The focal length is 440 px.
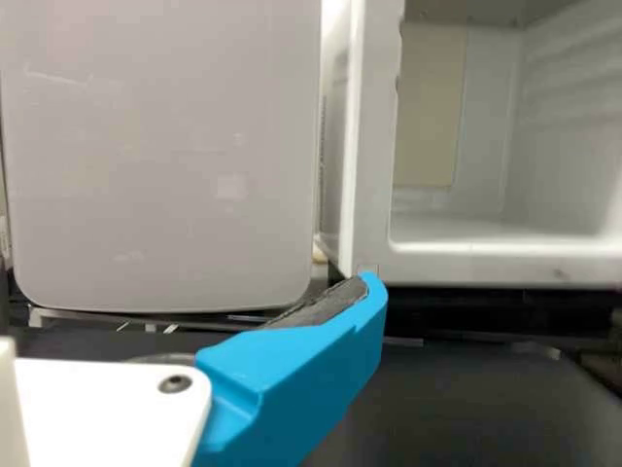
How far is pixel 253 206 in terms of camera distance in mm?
402

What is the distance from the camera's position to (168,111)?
1.263ft

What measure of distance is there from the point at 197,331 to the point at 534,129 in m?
0.52

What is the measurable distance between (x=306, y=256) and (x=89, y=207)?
7.96 inches

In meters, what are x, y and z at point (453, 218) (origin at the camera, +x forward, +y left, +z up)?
(0.650, -0.211, 0.021)

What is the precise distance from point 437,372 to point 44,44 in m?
0.42

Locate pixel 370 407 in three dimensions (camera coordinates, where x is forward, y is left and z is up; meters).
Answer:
(0.283, -0.039, -0.112)

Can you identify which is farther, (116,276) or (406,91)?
(406,91)

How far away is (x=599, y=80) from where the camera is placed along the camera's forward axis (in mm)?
498

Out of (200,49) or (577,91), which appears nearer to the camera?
(200,49)

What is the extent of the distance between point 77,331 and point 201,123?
0.745ft

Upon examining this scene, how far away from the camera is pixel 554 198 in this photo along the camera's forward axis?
0.57m

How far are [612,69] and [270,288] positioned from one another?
0.44 m

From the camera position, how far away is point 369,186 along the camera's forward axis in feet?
1.22

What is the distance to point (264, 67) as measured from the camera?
0.38 meters

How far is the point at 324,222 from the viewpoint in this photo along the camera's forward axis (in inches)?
19.30

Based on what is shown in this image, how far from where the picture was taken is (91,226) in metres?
0.40

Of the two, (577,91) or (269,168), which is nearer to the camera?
(269,168)

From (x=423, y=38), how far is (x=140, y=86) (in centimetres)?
42.7

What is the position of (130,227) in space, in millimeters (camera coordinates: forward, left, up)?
(404, 165, 5)

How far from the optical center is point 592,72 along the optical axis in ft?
1.67
